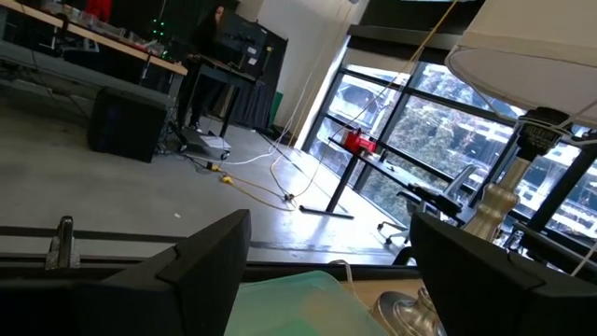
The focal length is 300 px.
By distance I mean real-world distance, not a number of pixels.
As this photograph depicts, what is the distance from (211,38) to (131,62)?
0.78 metres

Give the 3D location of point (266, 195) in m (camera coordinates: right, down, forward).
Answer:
(-0.340, 0.236, 2.951)

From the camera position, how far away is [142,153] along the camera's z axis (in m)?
2.44

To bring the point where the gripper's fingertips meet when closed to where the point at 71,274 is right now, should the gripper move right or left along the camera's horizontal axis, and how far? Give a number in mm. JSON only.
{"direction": "left", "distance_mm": 222}

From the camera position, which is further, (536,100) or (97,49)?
(97,49)

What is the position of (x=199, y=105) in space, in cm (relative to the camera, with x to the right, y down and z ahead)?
(-114.3, -73.2, 337.4)

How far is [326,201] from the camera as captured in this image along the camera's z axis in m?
3.54

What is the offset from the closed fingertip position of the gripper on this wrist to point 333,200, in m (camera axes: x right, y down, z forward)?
(0.338, 0.293, 3.163)

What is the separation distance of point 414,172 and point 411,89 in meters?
1.12

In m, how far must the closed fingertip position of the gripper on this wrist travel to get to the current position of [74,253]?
0.30

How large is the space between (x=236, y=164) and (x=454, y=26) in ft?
9.62

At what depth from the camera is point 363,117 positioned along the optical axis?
446.5cm

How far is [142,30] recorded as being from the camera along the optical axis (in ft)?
8.44

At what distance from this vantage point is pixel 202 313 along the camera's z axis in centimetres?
7.0

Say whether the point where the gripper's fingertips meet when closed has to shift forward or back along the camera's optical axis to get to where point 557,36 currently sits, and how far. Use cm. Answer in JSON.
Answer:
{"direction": "forward", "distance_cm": 13.4}

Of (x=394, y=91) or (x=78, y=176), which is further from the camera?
(x=394, y=91)

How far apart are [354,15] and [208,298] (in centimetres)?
508.4

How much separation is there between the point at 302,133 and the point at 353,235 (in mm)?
2363

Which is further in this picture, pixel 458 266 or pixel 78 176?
pixel 78 176

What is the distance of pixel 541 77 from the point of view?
27.2 centimetres

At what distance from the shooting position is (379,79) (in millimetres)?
4288

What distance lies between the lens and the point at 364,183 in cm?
424.7

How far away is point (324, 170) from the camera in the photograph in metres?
4.64

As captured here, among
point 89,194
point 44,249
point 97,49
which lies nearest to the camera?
point 44,249

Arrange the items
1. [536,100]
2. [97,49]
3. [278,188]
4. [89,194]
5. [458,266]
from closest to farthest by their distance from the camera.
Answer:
[458,266]
[536,100]
[89,194]
[97,49]
[278,188]

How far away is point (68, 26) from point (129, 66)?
0.44 metres

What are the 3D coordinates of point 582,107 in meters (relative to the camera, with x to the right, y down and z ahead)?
(0.264, -0.060, 0.281)
